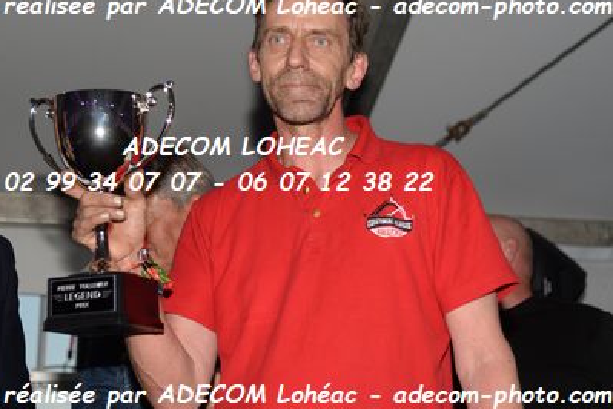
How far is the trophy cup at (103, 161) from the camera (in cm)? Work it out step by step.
Edges: (100, 89), (115, 336)
Actual span ≈ 34.9 cm
Span in pixels = √((115 − 100)² + (336 − 89)²) = 247 px
Focal length ≈ 1410 px
Depth = focal length × actual span ÷ span in pixels = 1410 × 34.9 ÷ 247 = 199.2 cm
